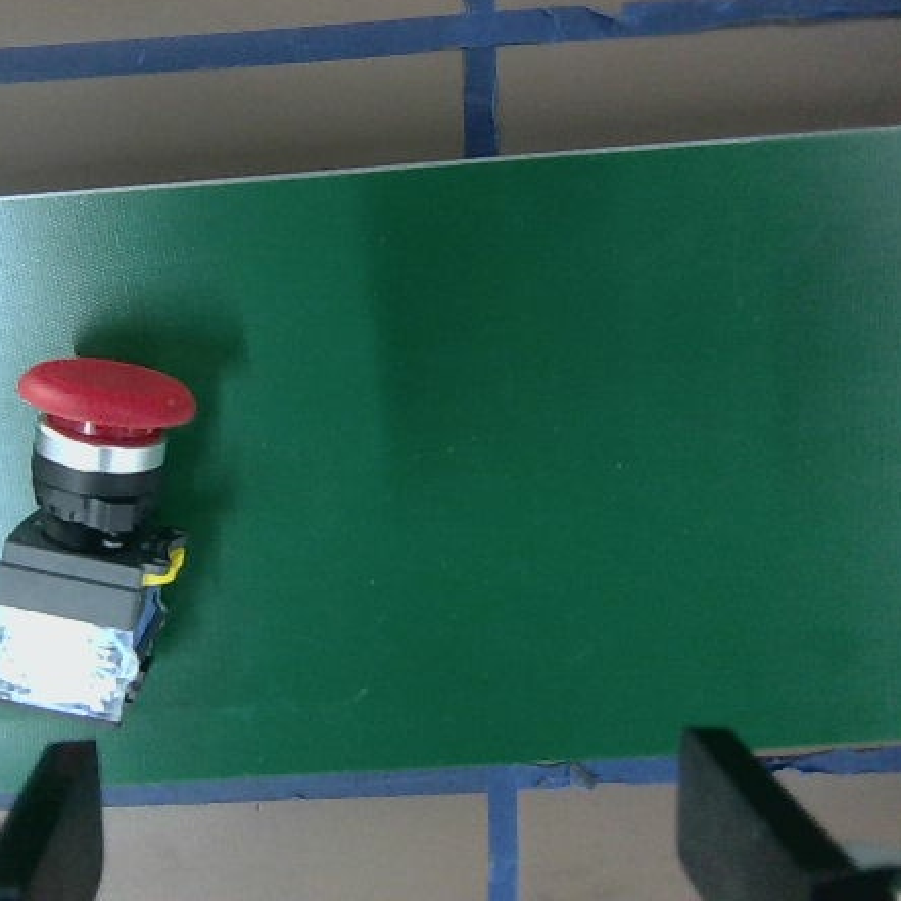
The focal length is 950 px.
tool tip to the red button, distance please
A. 15.3cm
B. 9.2cm
-> B.
